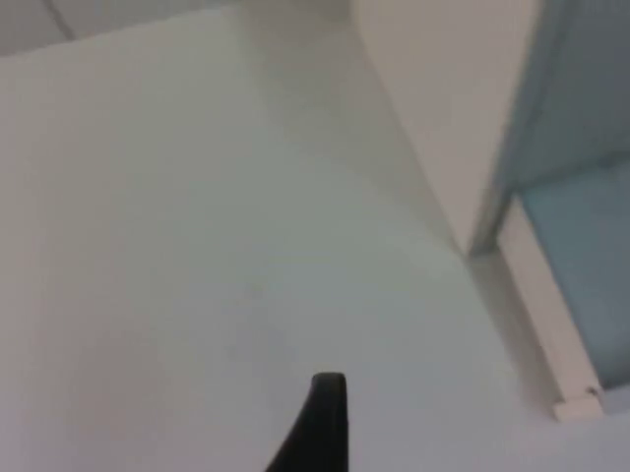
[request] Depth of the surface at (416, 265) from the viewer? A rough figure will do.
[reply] 47 cm
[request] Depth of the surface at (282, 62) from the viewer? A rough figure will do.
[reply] 57 cm
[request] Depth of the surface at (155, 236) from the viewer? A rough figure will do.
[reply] 50 cm
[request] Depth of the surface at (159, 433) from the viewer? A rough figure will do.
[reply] 43 cm
